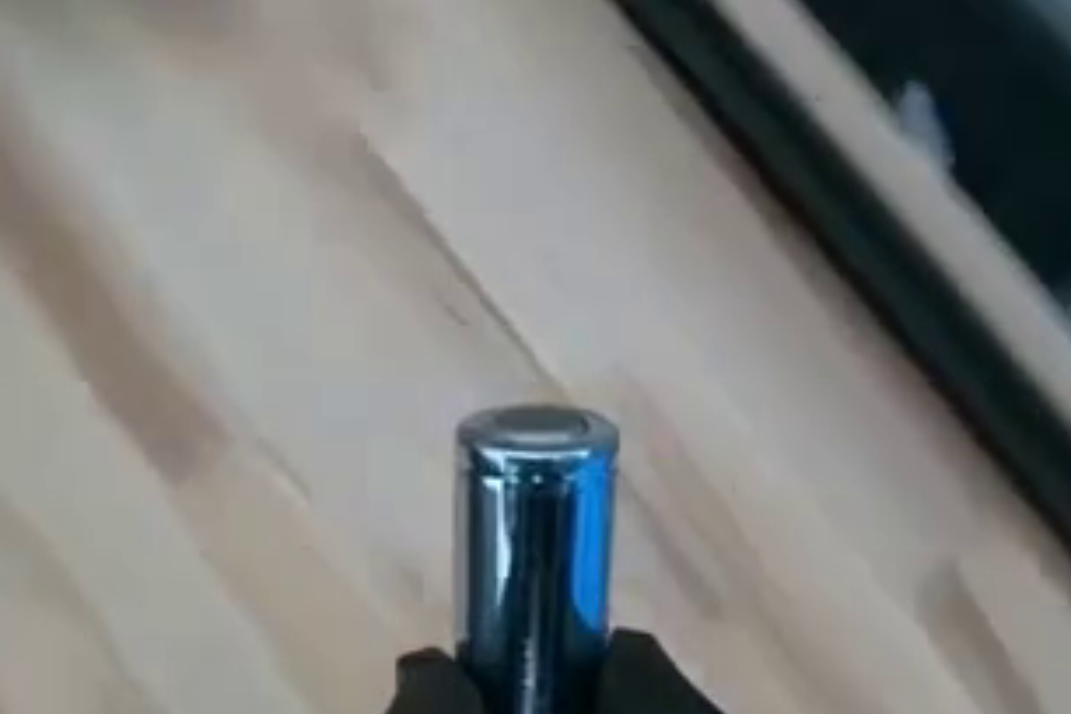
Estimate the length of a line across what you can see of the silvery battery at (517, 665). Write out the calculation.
True span: about 1.1 cm
Endpoints: (467, 665), (600, 665)
Span in pixels = 600 - 467 = 133 px
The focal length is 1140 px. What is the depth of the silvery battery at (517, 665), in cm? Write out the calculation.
Depth = focal length * true span / span in pixels = 1140 * 1.1 / 133 = 9.4 cm
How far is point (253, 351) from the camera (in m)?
0.398
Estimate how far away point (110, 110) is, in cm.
41.3
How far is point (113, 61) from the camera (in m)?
0.415
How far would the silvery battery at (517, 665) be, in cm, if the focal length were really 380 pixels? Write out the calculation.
Depth = focal length * true span / span in pixels = 380 * 1.1 / 133 = 3.1 cm
